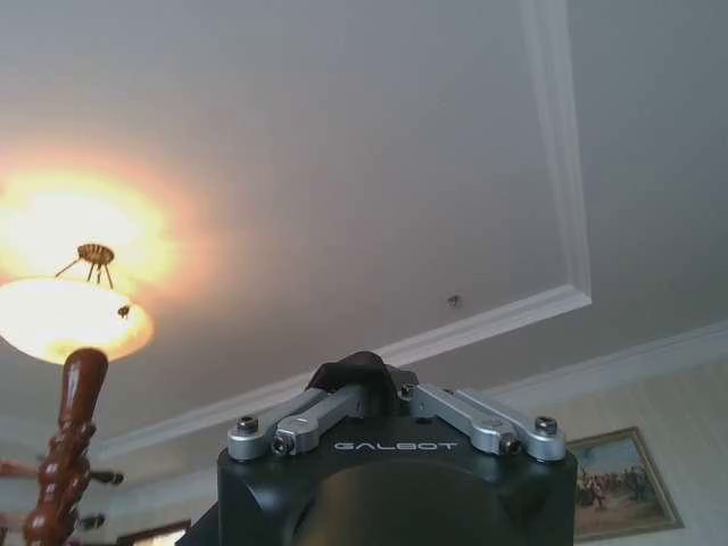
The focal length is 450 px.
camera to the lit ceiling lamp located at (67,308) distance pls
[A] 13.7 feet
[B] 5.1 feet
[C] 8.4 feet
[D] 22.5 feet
B
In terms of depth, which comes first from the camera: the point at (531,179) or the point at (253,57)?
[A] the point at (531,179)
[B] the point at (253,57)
B
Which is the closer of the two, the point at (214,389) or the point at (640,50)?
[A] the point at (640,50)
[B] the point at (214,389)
A
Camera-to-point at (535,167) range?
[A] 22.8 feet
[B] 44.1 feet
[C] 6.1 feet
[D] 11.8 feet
C
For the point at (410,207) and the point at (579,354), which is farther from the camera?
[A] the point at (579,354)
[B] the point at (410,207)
A
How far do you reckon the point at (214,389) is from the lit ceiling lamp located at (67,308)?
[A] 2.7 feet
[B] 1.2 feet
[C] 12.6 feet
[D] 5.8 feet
D
